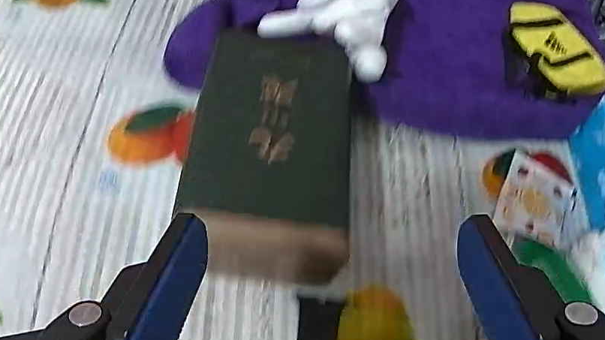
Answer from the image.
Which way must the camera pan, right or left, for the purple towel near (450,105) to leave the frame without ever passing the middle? Left.
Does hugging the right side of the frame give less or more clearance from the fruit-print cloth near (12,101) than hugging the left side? More.
